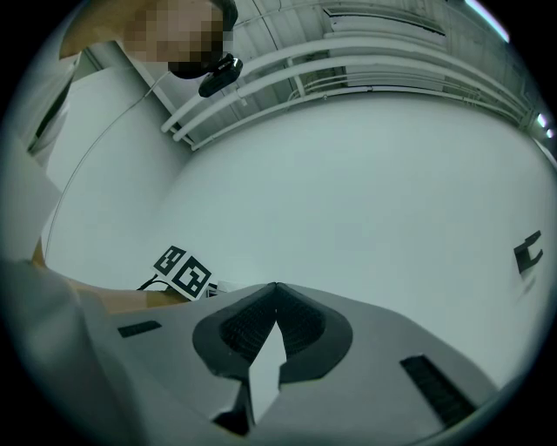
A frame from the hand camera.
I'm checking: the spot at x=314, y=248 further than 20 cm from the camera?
yep
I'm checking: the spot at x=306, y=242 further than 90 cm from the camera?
nope
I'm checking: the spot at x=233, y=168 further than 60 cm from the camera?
yep
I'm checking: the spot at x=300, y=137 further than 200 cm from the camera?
nope
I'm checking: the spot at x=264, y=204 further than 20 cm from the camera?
yep
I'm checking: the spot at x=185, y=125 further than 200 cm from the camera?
nope
